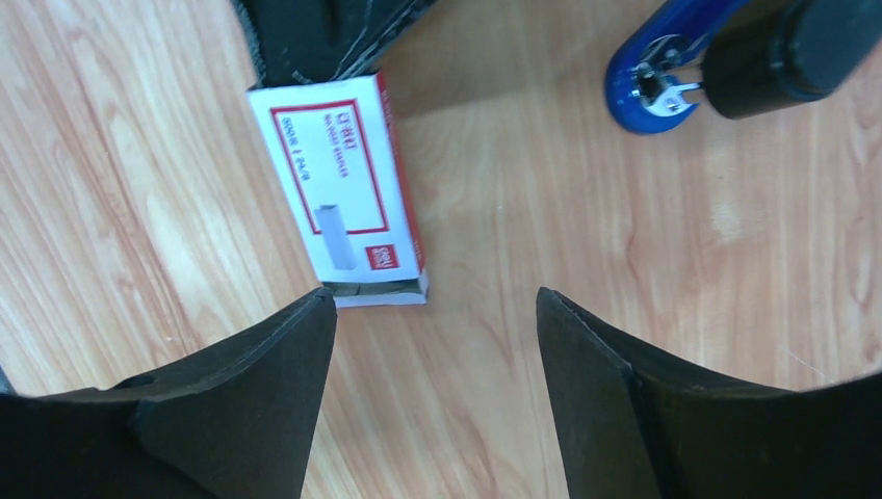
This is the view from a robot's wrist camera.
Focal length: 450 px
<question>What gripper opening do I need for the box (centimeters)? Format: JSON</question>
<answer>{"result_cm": 3.8}</answer>
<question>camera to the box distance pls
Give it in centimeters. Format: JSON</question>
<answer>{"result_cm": 12.1}</answer>
